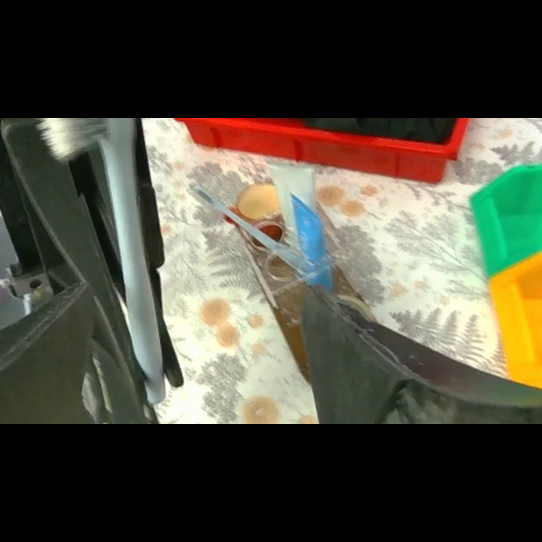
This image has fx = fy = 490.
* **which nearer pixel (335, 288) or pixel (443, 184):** pixel (335, 288)
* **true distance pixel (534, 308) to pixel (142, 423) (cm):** 45.1
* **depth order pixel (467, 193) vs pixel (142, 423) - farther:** pixel (467, 193)
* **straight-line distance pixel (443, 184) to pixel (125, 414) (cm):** 50.9
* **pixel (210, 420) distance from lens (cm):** 55.6
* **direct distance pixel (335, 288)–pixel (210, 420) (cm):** 20.8
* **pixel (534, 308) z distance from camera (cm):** 57.0
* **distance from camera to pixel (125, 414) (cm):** 57.2
